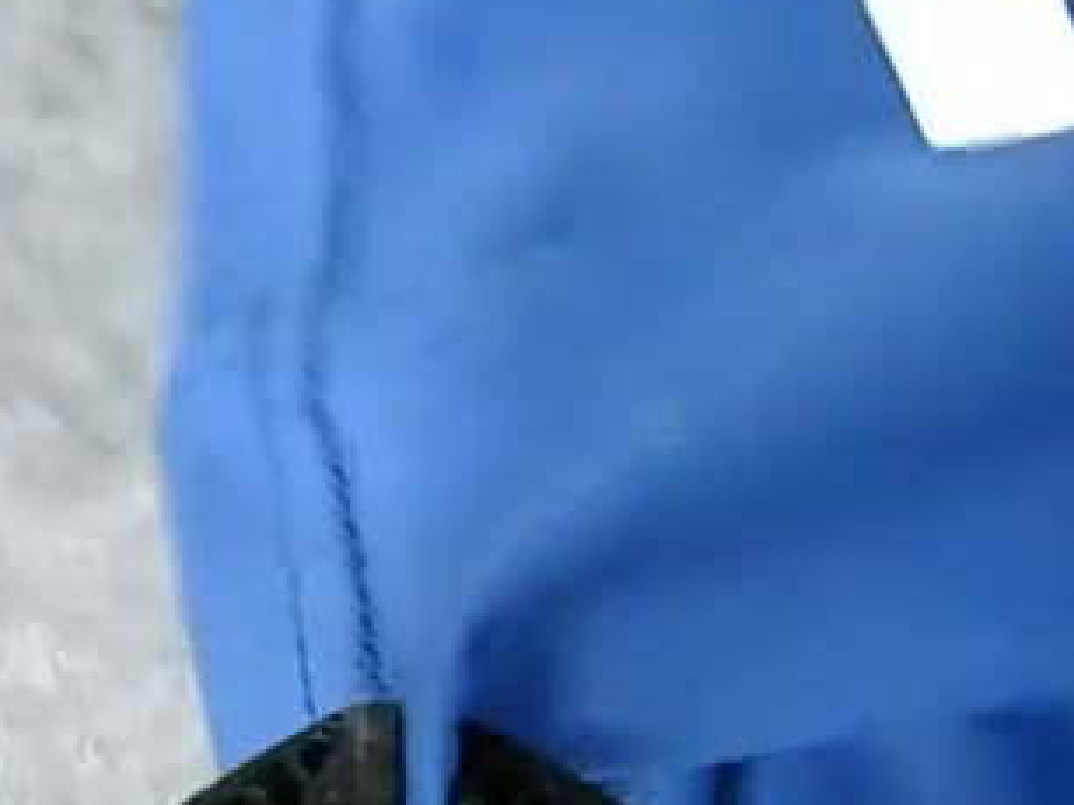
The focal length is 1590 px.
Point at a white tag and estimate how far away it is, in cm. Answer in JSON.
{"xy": [984, 33], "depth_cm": 15.8}
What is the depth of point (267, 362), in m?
0.168
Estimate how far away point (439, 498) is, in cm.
16.4
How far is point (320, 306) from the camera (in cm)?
16.7
